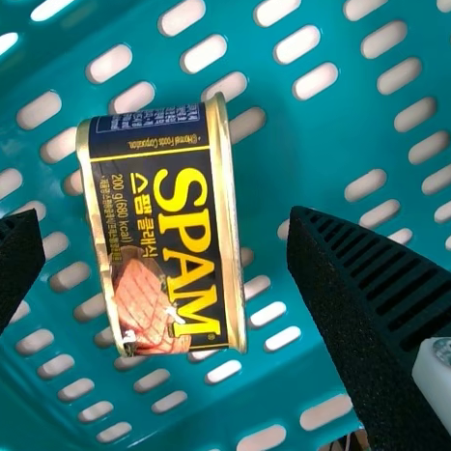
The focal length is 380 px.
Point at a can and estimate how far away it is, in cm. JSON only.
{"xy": [155, 166], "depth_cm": 12.3}
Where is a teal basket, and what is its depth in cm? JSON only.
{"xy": [361, 93], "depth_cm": 17.3}
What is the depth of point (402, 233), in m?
0.192
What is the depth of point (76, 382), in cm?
20.5
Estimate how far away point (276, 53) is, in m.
0.167
